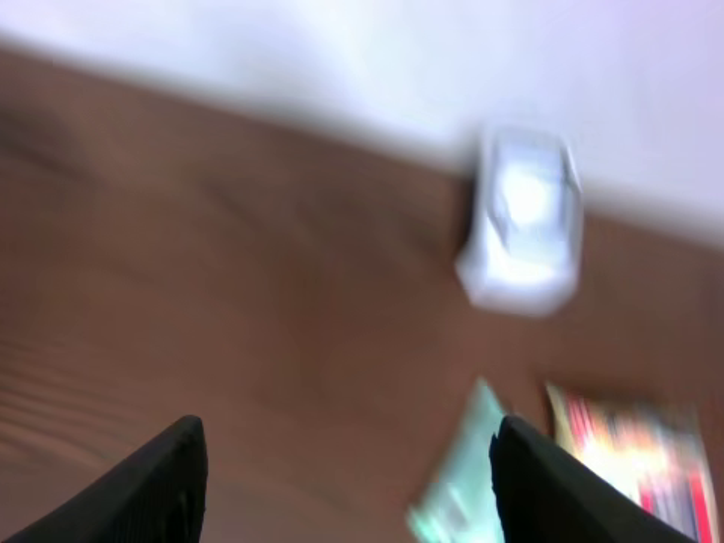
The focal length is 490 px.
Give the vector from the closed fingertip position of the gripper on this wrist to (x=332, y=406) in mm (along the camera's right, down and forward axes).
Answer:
(-19, 71, 286)

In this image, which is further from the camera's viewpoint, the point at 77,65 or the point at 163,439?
the point at 77,65

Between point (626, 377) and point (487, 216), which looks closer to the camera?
point (487, 216)

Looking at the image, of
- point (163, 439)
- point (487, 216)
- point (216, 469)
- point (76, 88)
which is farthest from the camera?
point (76, 88)

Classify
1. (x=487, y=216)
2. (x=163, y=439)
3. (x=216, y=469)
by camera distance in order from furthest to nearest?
1. (x=487, y=216)
2. (x=216, y=469)
3. (x=163, y=439)

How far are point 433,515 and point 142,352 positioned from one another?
9.87 inches

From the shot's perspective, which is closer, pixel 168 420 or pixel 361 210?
pixel 168 420

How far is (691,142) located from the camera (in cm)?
48.2

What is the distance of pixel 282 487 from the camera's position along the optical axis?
352 millimetres

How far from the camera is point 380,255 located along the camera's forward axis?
1.443 ft

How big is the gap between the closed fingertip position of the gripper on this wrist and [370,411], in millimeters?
302

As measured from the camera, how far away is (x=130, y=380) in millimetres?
353

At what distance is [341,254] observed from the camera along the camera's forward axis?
431 millimetres

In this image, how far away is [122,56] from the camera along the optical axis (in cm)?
44.7

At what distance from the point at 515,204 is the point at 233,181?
0.800ft

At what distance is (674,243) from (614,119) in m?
0.16

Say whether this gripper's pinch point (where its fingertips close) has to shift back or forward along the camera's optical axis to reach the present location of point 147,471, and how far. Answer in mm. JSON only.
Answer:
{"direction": "back", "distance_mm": 22}

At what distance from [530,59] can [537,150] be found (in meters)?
0.08

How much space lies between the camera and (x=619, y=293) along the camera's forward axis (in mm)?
488

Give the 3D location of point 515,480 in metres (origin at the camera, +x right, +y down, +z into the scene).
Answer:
(0.024, 0.033, 0.078)

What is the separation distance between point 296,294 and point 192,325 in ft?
0.28

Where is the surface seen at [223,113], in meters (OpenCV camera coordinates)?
(-0.129, -0.148, 0.454)

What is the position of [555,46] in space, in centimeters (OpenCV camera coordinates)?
(15.7, -18.3, 39.9)

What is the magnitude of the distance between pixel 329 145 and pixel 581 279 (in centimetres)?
27.7

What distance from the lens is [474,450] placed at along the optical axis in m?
0.40

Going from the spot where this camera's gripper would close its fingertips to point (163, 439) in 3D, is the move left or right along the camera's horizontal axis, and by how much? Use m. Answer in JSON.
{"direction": "left", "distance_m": 0.030}

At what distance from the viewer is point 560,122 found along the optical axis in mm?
477
